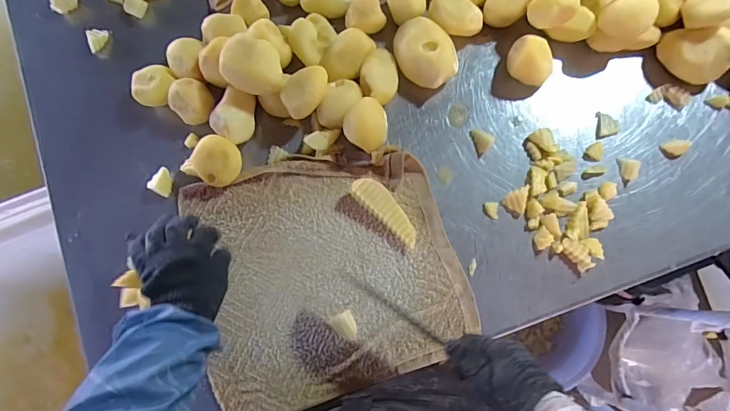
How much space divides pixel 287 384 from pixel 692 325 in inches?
41.01

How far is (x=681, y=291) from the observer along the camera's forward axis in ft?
3.641

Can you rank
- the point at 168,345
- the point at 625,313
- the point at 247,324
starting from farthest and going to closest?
1. the point at 625,313
2. the point at 247,324
3. the point at 168,345

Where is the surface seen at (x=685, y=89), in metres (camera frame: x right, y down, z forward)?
(0.445, -0.160, 0.581)

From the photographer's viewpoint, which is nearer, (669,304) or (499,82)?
(499,82)

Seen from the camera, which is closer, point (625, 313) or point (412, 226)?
point (412, 226)

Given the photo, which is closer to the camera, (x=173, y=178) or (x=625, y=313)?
(x=173, y=178)

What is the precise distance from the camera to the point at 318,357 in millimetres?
530

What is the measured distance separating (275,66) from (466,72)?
265 millimetres

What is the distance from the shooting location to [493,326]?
1.753 ft

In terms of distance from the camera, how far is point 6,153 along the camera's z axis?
1.029 meters

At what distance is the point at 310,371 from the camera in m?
0.528

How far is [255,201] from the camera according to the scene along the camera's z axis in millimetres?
564

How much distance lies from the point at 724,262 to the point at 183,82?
0.864 m

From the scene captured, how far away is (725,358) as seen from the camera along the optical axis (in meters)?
1.103

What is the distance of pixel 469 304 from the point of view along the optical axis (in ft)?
1.761

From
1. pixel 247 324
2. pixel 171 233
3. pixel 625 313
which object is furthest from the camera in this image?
pixel 625 313

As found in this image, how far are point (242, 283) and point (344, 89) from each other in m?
0.289

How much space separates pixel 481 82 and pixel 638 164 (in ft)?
0.764

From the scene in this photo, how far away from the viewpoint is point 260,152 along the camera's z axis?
60.1 cm

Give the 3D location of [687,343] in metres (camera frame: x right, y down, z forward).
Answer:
(0.826, 0.354, 1.075)

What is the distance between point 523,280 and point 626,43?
0.348 m

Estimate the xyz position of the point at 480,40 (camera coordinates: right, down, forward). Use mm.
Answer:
(168, -239, 608)
